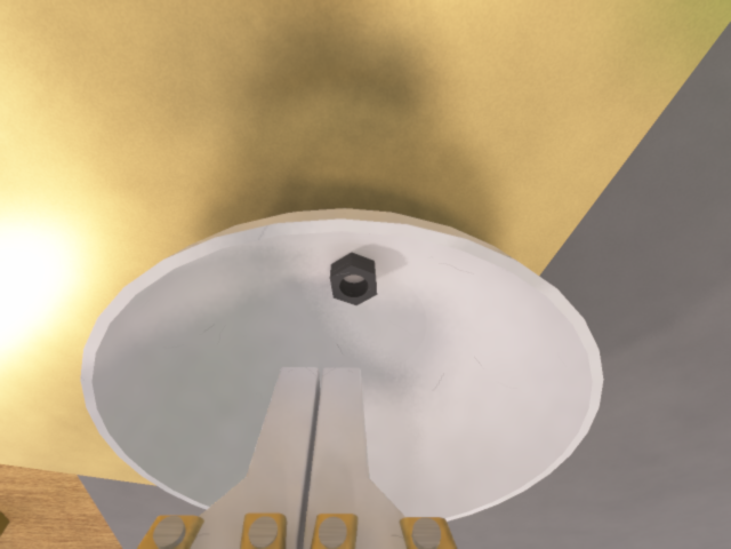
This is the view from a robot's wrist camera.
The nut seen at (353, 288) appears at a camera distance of 0.15 m.
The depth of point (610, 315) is 0.18 m.
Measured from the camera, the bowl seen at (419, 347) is 0.18 m away.
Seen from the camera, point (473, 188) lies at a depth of 0.14 m.
